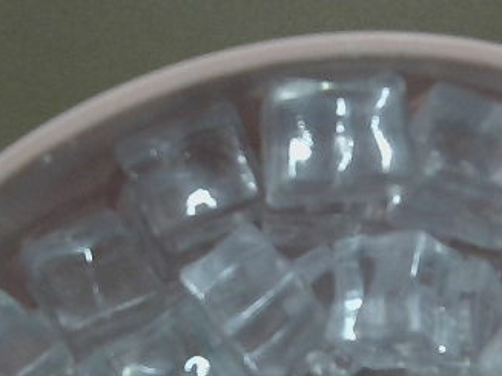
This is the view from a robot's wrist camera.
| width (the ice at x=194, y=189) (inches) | 1 |
